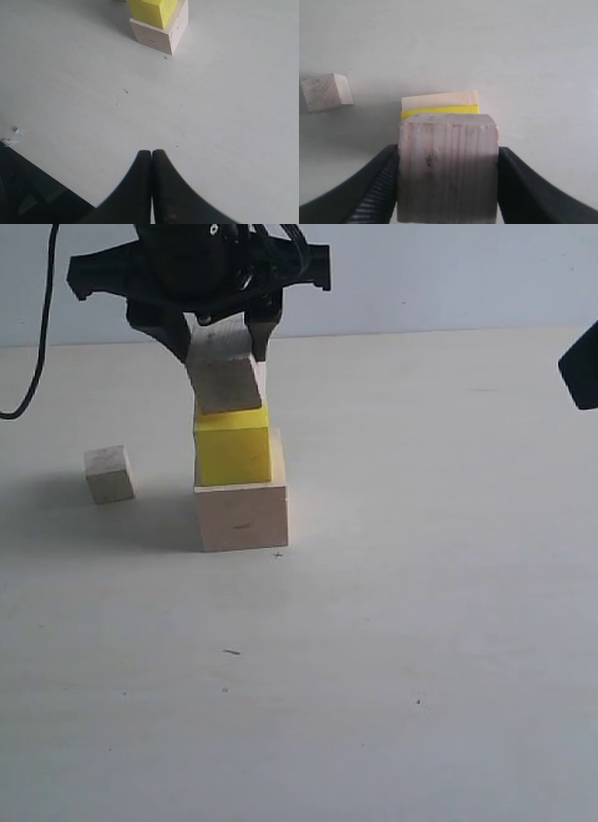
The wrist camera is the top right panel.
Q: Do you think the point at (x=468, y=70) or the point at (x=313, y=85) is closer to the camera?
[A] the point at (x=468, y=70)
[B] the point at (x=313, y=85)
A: B
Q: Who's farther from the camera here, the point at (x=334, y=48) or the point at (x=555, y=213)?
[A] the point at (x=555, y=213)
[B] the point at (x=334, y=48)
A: B
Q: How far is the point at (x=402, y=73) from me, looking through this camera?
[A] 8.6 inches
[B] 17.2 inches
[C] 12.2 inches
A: C
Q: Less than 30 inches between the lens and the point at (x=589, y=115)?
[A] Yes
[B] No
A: A
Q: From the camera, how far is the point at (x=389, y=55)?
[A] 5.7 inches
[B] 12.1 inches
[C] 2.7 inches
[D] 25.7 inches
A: B
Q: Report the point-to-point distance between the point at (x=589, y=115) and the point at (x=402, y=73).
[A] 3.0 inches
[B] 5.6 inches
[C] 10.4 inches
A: C
